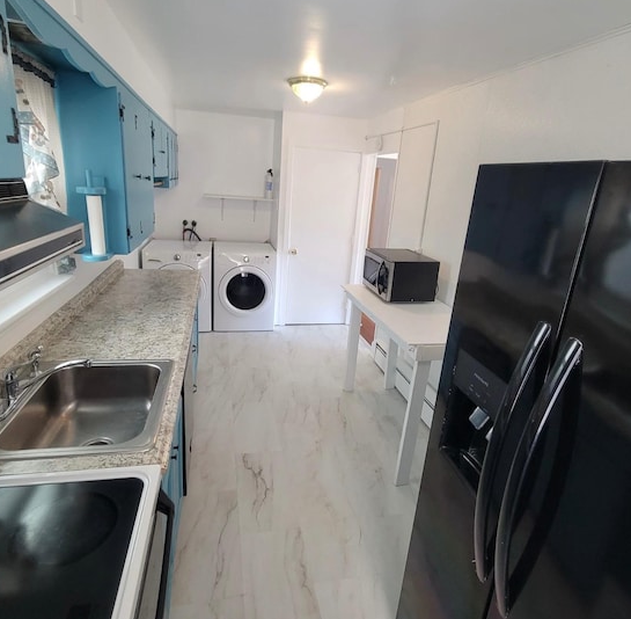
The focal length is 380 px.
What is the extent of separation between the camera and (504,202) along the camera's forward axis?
3.11 feet

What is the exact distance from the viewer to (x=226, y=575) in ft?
5.47

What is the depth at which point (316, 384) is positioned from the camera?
3349 millimetres

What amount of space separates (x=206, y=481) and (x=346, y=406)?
4.17 ft

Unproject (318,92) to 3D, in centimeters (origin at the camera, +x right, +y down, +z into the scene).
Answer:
(2, -153, 265)

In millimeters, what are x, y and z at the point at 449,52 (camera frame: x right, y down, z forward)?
(692, -1331, 1972)

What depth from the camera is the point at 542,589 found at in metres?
0.78

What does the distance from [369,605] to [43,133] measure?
2.37 meters

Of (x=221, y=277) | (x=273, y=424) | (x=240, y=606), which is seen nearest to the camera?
(x=240, y=606)

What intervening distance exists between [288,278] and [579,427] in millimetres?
3829

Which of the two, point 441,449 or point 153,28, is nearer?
point 441,449

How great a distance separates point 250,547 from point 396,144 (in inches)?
130

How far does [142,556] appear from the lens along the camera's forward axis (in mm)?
737

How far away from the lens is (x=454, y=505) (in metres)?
1.13

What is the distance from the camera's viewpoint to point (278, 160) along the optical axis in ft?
13.6

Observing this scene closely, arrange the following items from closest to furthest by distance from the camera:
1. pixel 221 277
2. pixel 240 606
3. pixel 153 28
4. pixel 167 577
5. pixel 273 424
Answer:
1. pixel 167 577
2. pixel 240 606
3. pixel 153 28
4. pixel 273 424
5. pixel 221 277

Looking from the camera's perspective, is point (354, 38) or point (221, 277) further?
point (221, 277)

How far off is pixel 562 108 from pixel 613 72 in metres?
0.25

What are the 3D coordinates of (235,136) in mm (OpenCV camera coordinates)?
(-910, -1957, 4212)

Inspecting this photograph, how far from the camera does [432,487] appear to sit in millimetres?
1255

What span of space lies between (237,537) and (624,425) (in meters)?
1.76

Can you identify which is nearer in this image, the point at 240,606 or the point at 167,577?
the point at 167,577

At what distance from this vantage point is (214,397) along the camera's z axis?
9.80 ft
